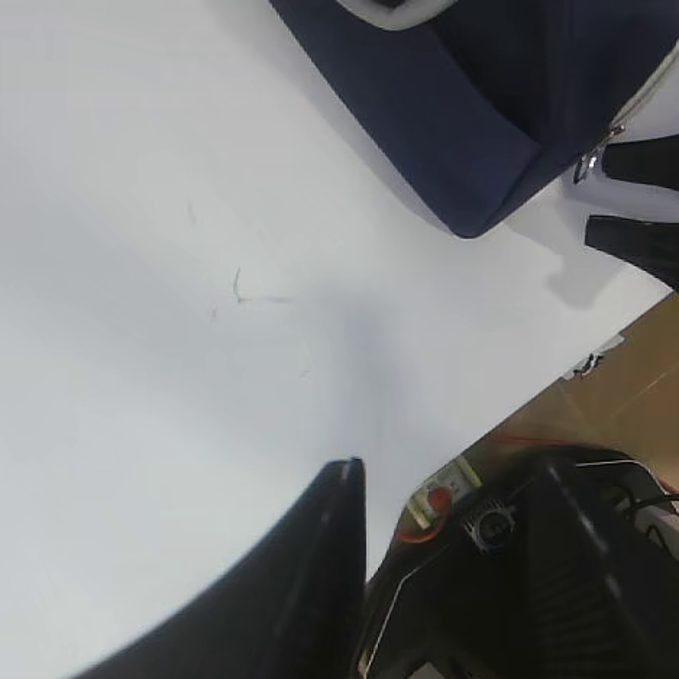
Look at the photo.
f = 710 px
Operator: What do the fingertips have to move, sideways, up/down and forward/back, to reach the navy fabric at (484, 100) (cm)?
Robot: 1.7 cm to the right, 5.1 cm up and 24.2 cm forward.
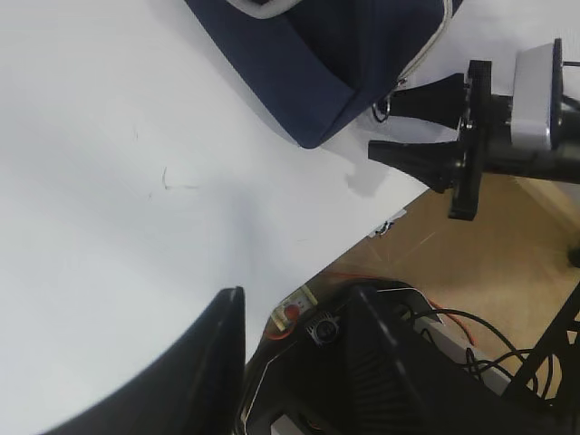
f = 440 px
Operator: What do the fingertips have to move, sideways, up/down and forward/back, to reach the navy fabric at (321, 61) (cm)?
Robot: 1.9 cm to the right, 5.2 cm up and 24.9 cm forward.
